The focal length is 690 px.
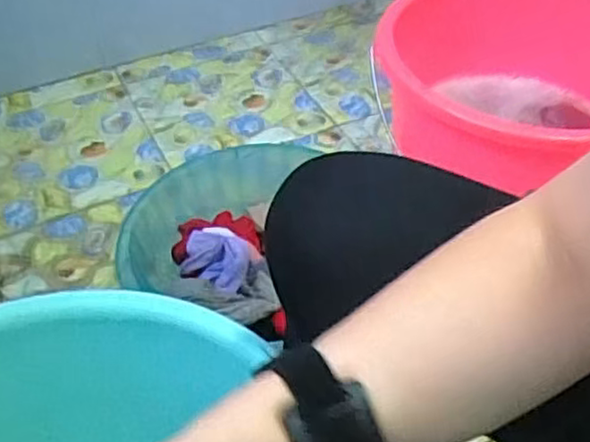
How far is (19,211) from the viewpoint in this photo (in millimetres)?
1023

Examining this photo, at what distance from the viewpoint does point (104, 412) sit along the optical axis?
2.178 feet

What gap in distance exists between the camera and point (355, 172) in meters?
0.45

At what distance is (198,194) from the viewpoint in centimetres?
103.0

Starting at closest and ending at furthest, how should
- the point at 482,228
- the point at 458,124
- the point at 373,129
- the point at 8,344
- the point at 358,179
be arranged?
1. the point at 482,228
2. the point at 358,179
3. the point at 8,344
4. the point at 458,124
5. the point at 373,129

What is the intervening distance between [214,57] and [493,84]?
1.839ft

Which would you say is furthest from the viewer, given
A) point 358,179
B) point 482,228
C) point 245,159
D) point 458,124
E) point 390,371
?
point 245,159

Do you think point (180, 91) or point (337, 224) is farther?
point (180, 91)

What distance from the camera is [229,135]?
3.811 feet

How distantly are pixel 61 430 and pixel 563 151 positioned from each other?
0.55 metres

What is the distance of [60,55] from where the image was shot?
138.2 cm

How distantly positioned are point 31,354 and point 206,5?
3.197 feet

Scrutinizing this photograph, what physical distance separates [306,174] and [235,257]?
16.14 inches

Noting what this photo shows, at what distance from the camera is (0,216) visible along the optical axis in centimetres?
101.9

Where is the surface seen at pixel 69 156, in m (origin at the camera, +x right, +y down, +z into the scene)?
(-0.364, -0.104, 1.116)

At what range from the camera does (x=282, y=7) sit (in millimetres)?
1513

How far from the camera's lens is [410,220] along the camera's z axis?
45.7 cm

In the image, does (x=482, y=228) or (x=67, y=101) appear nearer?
(x=482, y=228)

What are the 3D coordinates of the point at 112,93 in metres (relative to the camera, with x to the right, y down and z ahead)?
(-0.323, -0.226, 1.223)

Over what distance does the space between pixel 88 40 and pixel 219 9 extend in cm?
27.3

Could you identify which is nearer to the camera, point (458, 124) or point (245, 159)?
point (458, 124)

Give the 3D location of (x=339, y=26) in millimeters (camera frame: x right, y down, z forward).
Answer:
(90, -397, 1407)

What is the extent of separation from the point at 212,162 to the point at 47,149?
0.31 meters
